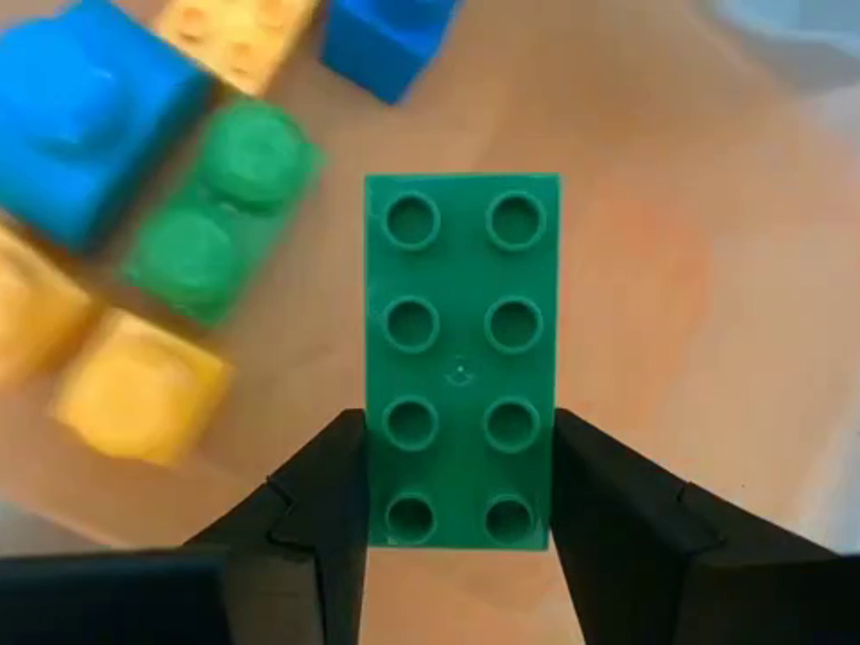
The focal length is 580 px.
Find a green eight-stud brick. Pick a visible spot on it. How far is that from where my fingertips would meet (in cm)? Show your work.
Where the fingertips would meet: at (456, 429), depth ≈ 11.0 cm
Green eight-stud brick: at (463, 341), depth ≈ 9.3 cm
Ahead = object depth − fingertip depth = 9.3 − 11.0 = -1.7 cm
Right of the fingertips ≈ 0.0 cm
Down from the fingertips ≈ -1.7 cm
Straight-line distance = √(ahead² + right² + down²) = √((-1.7)² + 0.0² + (-1.7)²) = 2.4 cm
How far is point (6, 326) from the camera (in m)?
0.12
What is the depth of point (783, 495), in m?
0.24
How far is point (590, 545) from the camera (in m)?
0.08
